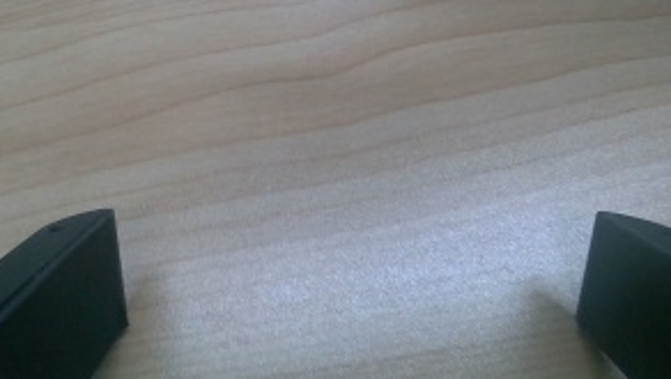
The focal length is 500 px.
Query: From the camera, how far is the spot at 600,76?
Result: Close to 0.166 meters.
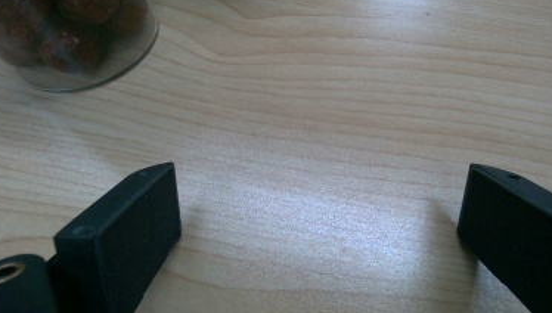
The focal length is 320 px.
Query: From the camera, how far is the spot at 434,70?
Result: Close to 0.148 meters.
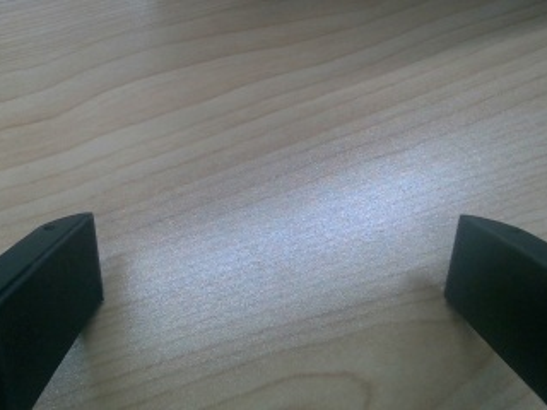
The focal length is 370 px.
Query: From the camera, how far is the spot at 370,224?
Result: Close to 0.138 meters.
